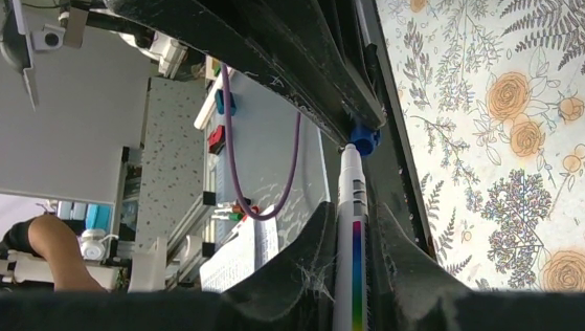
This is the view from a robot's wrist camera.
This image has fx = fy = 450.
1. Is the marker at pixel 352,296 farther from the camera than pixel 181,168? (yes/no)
No.
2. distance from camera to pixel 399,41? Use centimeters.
47.9 centimeters.
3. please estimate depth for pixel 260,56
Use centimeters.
18.2 centimeters.
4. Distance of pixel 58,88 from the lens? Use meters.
2.345 meters.
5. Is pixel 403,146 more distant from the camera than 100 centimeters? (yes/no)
No.
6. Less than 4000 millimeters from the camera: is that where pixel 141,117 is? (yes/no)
Yes.
